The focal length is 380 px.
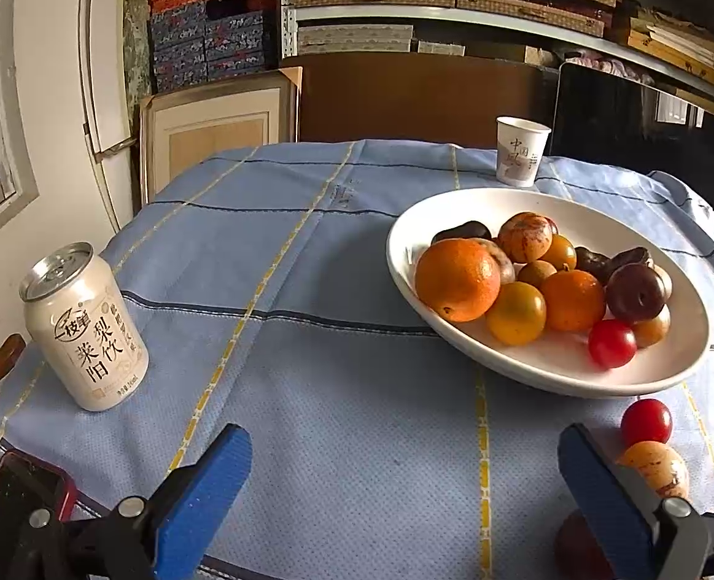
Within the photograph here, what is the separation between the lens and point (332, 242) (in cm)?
33.6

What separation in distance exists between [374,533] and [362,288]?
17.4cm

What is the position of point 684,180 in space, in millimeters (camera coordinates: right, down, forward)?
(1214, -460, 987)

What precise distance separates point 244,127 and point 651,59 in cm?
151.5

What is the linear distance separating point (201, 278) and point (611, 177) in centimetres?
61.5

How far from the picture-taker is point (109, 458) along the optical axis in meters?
0.17

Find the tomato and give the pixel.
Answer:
[647,421]

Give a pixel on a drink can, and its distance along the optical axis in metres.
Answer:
(83, 330), 0.163 metres

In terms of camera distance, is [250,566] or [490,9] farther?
[490,9]

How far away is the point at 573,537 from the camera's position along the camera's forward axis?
0.355 feet

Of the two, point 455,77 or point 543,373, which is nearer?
point 543,373

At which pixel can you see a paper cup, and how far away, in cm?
(522, 150), 42.3 cm

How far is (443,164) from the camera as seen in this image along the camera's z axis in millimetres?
510

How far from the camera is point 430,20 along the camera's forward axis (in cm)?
106.4

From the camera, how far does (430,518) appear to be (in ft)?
0.47

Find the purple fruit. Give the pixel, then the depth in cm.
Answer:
(579, 548), 10.3 cm

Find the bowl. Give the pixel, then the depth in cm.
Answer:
[680,348], 18.5 cm

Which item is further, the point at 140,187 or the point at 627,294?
the point at 140,187

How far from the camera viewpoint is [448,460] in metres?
0.17

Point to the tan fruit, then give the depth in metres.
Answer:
(659, 468), 0.109 metres

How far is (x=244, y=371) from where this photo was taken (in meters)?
0.22

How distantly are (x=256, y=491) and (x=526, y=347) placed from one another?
172mm

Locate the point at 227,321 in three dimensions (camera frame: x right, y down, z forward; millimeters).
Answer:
(-92, 21, 256)
